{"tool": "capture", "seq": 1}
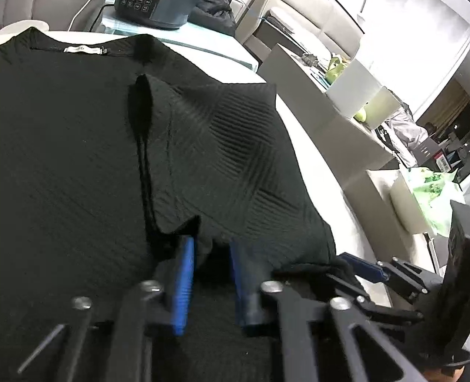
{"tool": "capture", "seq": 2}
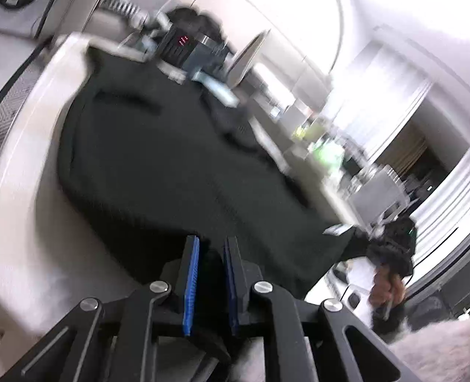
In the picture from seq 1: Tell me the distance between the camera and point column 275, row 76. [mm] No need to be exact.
From the lens, point column 275, row 76 is about 685 millimeters away.

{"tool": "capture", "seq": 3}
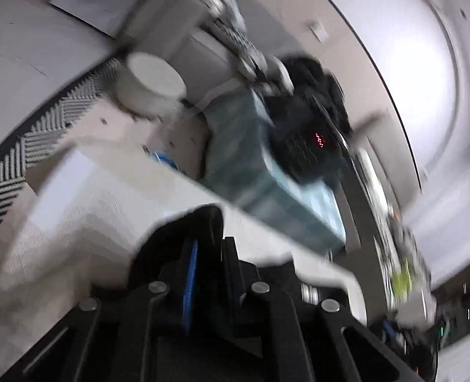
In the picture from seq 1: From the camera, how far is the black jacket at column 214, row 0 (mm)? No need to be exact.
The camera sees the black jacket at column 214, row 0 at a depth of 869 millimeters.

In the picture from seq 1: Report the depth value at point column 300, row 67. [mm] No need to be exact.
Looking through the camera, point column 300, row 67 is about 593 millimeters away.

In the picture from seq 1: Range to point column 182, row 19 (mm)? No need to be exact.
Point column 182, row 19 sits 659 millimeters from the camera.

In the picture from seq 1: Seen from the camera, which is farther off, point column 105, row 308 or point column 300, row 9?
Of point column 105, row 308 and point column 300, row 9, the one sitting further away is point column 300, row 9.

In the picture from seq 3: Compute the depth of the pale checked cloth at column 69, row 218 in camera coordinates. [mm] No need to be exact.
The distance between the lens and the pale checked cloth at column 69, row 218 is 120 millimeters.

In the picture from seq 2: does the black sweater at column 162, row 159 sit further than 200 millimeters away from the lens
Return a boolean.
True

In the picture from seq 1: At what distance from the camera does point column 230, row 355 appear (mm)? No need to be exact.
Seen from the camera, point column 230, row 355 lies at a depth of 122 millimeters.

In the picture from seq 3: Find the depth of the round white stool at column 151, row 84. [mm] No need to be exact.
The camera sees the round white stool at column 151, row 84 at a depth of 796 millimeters.

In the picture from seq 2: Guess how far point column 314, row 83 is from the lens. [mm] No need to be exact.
The distance between the lens and point column 314, row 83 is 3549 millimeters.

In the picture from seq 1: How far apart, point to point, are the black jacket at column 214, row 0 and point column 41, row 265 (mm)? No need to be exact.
The vector from the black jacket at column 214, row 0 to point column 41, row 265 has a length of 1290 millimeters.

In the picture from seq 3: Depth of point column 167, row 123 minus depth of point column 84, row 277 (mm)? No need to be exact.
The distance from the camera to point column 167, row 123 minus the distance to point column 84, row 277 comes out to 950 millimeters.

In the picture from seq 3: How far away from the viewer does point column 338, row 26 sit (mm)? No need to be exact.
The depth of point column 338, row 26 is 1525 millimeters.

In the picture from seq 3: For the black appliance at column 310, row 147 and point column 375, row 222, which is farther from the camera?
Looking at the black appliance at column 310, row 147 and point column 375, row 222, the one further back is point column 375, row 222.

